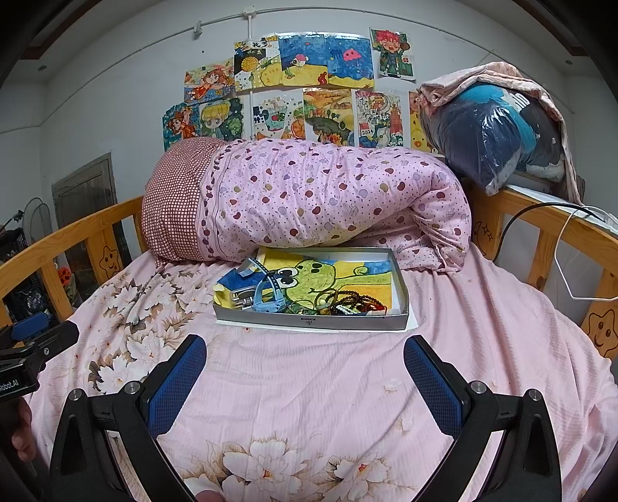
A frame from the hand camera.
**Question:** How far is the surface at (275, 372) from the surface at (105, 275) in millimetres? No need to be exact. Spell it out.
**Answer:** Five hundred ninety-four millimetres

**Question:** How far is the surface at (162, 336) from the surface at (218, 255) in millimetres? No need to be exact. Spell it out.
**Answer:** Two hundred seventy-seven millimetres

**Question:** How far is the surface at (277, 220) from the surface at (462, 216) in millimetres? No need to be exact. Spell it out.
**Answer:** Four hundred thirty-four millimetres

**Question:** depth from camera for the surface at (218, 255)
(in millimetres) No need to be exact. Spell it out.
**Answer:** Five hundred ninety-five millimetres

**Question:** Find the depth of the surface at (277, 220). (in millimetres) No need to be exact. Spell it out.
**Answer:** Five hundred twenty-seven millimetres

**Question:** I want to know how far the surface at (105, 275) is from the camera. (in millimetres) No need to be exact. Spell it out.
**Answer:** Five hundred fourteen millimetres

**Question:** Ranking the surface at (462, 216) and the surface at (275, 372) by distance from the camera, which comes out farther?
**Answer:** The surface at (462, 216)

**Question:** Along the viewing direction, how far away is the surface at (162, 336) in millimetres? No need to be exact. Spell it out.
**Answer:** Three hundred seventy-three millimetres

